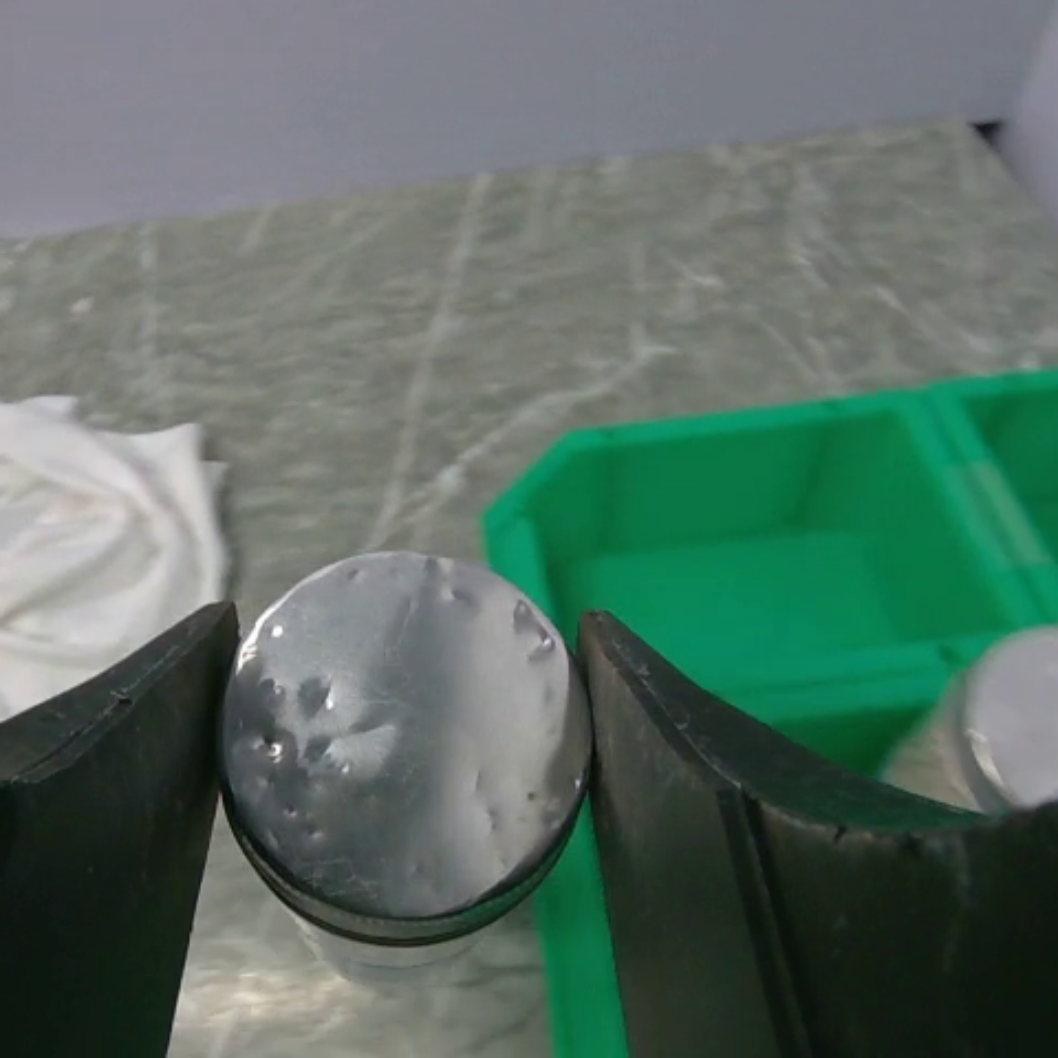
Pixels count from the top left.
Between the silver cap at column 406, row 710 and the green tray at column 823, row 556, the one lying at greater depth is the green tray.
